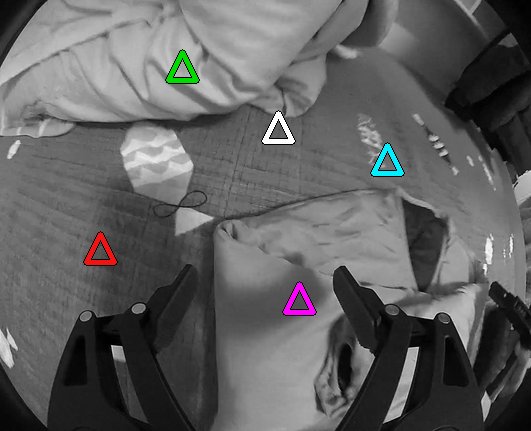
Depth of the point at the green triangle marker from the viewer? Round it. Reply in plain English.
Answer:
The distance from the camera to the point at the green triangle marker is 10 centimeters.
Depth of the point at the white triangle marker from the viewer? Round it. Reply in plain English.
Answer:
From the lens, the point at the white triangle marker is about 20 centimeters away.
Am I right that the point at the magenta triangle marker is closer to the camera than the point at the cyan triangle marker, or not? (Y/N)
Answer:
Y.
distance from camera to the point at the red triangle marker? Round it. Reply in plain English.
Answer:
From the viewpoint of this photo, the point at the red triangle marker is 12 centimeters away.
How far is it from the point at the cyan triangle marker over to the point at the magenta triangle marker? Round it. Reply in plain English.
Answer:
The distance separating the point at the cyan triangle marker and the point at the magenta triangle marker is roughly 22 centimeters.
